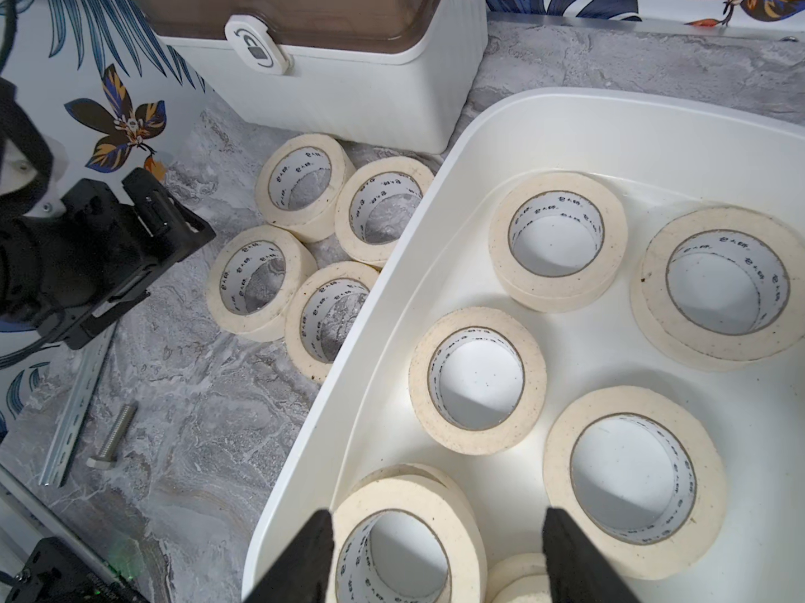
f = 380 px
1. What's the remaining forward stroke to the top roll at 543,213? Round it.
Roughly 0.32 metres
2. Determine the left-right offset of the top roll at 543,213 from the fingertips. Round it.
0.10 metres to the right
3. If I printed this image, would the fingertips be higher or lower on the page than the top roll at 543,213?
Lower
